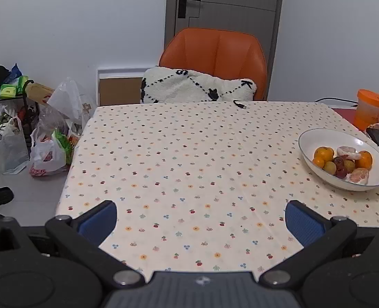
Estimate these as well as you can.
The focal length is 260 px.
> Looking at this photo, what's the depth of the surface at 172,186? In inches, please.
It's about 16 inches away.
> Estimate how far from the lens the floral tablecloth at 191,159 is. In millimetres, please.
Roughly 469 millimetres from the viewpoint.
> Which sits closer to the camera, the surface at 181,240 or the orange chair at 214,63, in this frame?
It's the surface at 181,240.
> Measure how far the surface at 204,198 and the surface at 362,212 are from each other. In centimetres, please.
Approximately 27 centimetres.
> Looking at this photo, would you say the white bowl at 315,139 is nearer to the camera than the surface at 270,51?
yes
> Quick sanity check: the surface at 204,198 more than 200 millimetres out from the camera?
yes
